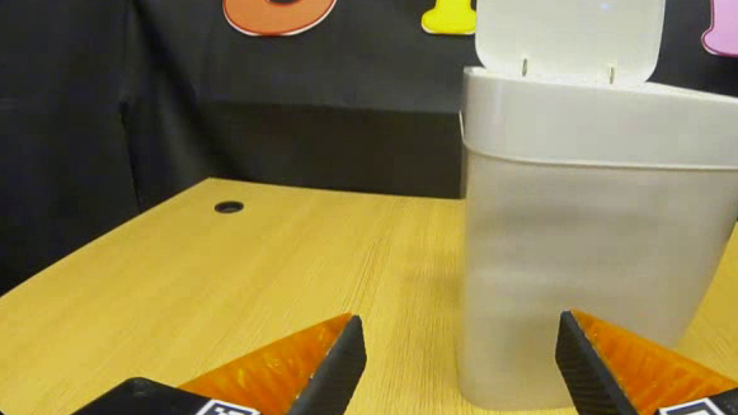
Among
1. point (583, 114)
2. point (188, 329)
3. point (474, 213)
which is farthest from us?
point (188, 329)

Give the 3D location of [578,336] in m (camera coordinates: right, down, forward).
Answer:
(0.069, 0.054, 0.121)

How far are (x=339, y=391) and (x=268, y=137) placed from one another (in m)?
0.711

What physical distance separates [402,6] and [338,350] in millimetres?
686

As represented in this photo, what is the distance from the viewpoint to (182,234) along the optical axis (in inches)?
22.36

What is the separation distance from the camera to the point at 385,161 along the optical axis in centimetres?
73.4

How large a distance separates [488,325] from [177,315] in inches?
12.83

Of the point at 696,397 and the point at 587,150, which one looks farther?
the point at 587,150

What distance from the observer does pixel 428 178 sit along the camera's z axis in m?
0.727

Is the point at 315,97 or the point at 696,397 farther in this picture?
the point at 315,97

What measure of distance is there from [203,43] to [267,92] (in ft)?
0.661

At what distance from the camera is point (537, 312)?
219 mm

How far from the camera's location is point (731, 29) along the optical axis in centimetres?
45.1

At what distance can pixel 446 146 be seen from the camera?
698 millimetres

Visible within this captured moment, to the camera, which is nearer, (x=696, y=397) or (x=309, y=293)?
(x=696, y=397)

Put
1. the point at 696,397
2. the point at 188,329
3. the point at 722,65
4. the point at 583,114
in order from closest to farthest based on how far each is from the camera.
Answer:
the point at 696,397 → the point at 583,114 → the point at 188,329 → the point at 722,65

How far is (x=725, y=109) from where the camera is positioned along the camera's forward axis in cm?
14.3

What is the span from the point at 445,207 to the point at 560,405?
0.455m

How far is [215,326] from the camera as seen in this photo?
15.03 inches

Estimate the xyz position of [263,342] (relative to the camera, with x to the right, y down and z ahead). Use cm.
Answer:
(-10.7, 14.7, 36.6)

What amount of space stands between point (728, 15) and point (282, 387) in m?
0.874

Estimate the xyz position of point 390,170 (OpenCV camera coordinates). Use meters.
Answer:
(0.039, -0.076, 0.738)

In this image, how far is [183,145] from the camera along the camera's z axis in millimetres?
835
